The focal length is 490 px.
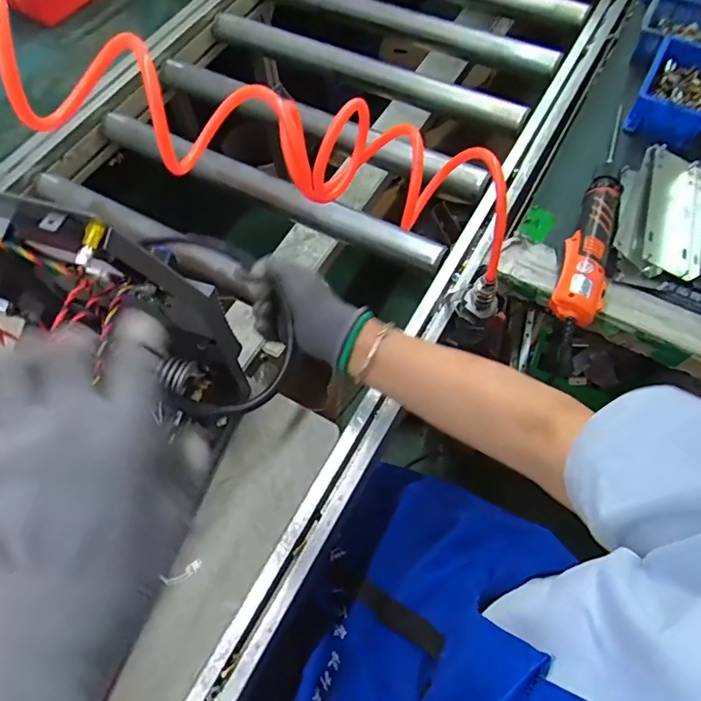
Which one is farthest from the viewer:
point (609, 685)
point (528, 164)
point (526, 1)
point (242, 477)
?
point (526, 1)

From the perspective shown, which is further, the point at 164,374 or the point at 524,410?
the point at 164,374

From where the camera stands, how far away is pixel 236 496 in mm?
503

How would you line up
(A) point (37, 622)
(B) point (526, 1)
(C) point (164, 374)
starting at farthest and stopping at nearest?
(B) point (526, 1) → (C) point (164, 374) → (A) point (37, 622)

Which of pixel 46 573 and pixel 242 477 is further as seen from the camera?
pixel 242 477

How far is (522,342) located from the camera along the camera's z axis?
97.3 centimetres

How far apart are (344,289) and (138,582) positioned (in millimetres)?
1227

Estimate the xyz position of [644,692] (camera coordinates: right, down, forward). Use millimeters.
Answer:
(102, 119, 171)

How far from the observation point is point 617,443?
0.29 meters

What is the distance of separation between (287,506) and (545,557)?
249 millimetres

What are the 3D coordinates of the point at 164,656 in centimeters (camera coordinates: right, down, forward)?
(-16.9, 27.8, 44.8)

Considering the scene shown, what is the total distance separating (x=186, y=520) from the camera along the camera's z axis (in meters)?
0.23

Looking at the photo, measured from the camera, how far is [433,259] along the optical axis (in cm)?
64.4

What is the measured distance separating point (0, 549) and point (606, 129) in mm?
770

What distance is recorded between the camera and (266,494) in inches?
19.72

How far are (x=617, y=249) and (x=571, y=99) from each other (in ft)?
1.05

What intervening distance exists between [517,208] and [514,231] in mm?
53

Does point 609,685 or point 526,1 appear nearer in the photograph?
point 609,685

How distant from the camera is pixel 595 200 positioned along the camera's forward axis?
582 millimetres

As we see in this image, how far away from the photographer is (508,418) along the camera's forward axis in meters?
0.38

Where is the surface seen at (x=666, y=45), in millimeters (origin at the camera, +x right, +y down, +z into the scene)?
(462, -446, 720)

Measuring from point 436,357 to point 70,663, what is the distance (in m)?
0.32

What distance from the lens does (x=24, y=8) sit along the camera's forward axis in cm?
84.8
